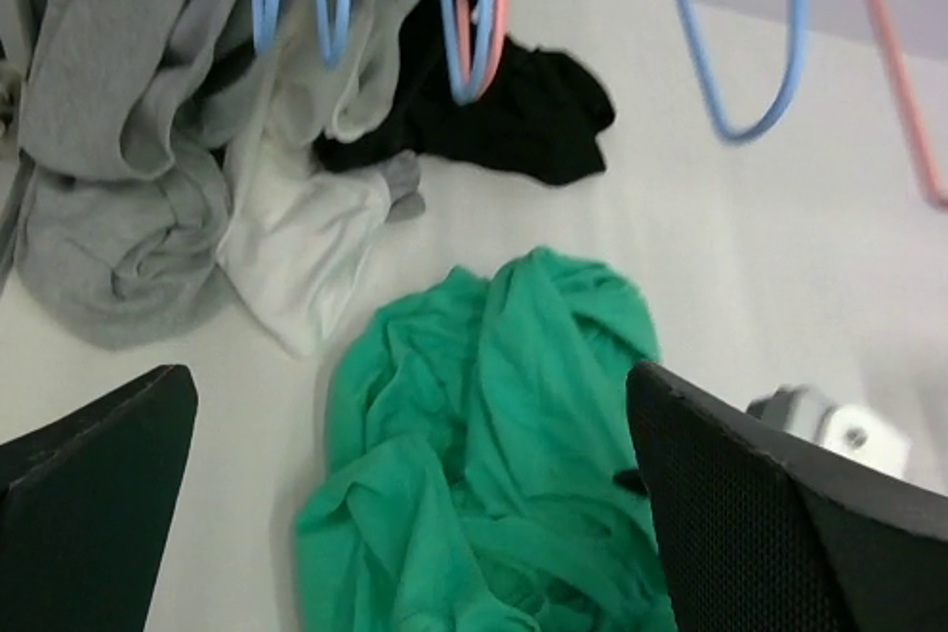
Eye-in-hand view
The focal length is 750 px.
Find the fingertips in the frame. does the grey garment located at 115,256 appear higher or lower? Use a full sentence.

In the frame, the grey garment located at 115,256 appears higher than the fingertips.

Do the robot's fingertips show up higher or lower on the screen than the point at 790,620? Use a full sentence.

In the camera image, the robot's fingertips appear higher than the point at 790,620.

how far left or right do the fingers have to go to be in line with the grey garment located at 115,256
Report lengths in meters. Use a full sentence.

For the fingers to line up with the grey garment located at 115,256, the hand should shift 0.164 m left.

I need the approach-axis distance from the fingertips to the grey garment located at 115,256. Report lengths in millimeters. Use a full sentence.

Measured along the approach axis, the fingertips are short of the grey garment located at 115,256 by 202 mm.

